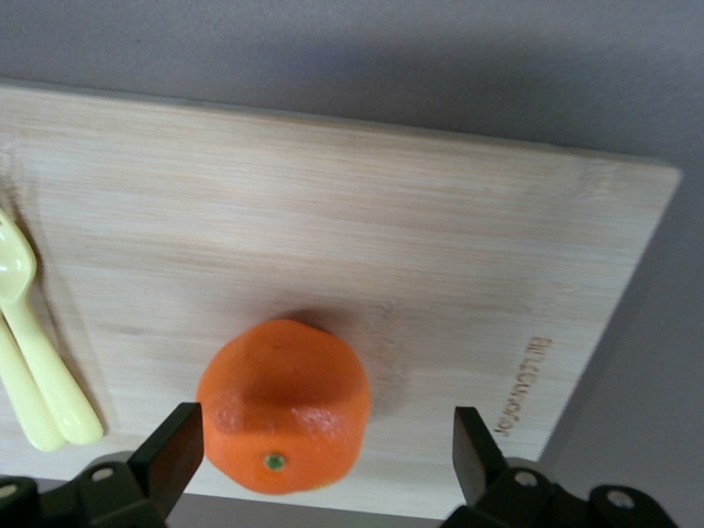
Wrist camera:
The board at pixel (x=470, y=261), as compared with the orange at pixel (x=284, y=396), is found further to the right in the image.
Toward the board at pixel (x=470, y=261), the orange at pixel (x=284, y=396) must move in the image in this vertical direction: up.
